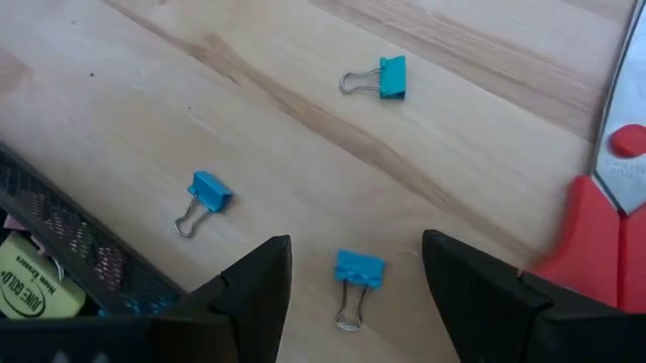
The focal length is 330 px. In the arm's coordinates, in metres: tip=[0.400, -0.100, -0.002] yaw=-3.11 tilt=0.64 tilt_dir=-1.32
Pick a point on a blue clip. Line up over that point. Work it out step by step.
Blue clip: pixel (209, 192)
Going straight down, the gripper lands at: (358, 245)
Gap right in the image: about -0.058 m
Gap up in the image: about 0.021 m
Image right, in the arm's axes = (cos(yaw), sin(yaw)) = (cos(-3.11), sin(-3.11)) = (-1.000, -0.032)
Image up, in the arm's axes = (-sin(yaw), cos(yaw)) = (0.032, -1.000)
Move = gap right * image right + gap up * image up = -0.058 * (-1.000, -0.032) + 0.021 * (0.032, -1.000) = (0.059, -0.019) m
Target = tip + move = (0.400, -0.100) + (0.059, -0.019) = (0.459, -0.119) m
Distance to move = sqrt(0.059^2 + (-0.019)^2) = 0.062 m
Lined up before moving (within 0.02 m)? 0.062 >= 0.02, so no
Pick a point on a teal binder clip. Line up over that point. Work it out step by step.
Teal binder clip: pixel (391, 70)
Going straight down, the gripper lands at: (358, 245)
Gap right in the image: about 0.016 m
Gap up in the image: about 0.070 m
Image right, in the arm's axes = (cos(yaw), sin(yaw)) = (cos(-3.11), sin(-3.11)) = (-1.000, -0.032)
Image up, in the arm's axes = (-sin(yaw), cos(yaw)) = (0.032, -1.000)
Move = gap right * image right + gap up * image up = 0.016 * (-1.000, -0.032) + 0.070 * (0.032, -1.000) = (-0.014, -0.071) m
Target = tip + move = (0.400, -0.100) + (-0.014, -0.071) = (0.386, -0.171) m
Distance to move = sqrt((-0.014)^2 + (-0.071)^2) = 0.072 m
Lined up before moving (within 0.02 m)? 0.072 >= 0.02, so no
